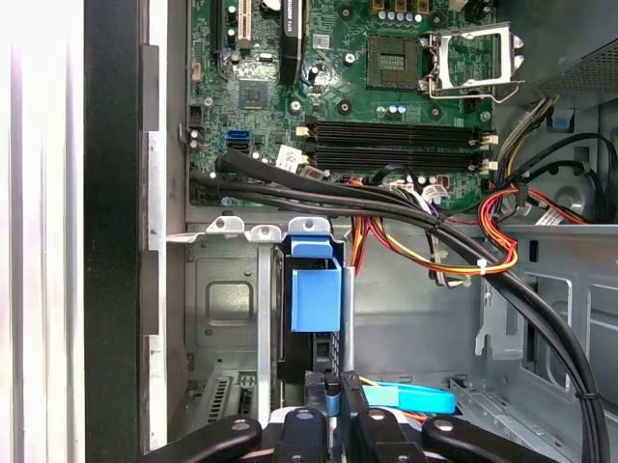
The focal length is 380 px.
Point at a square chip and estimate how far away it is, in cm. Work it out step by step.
Location: (391, 55)
Edges: (392, 37), (392, 88)
Size in the image = 88 − 37 = 51 px
Physical size ≈ 4.1 cm
Distance = focal length × physical size ÷ size in the image = 380 × 4.1 ÷ 51 = 30.5 cm
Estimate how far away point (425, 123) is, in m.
0.309
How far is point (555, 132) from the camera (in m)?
0.332
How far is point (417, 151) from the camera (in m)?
0.303
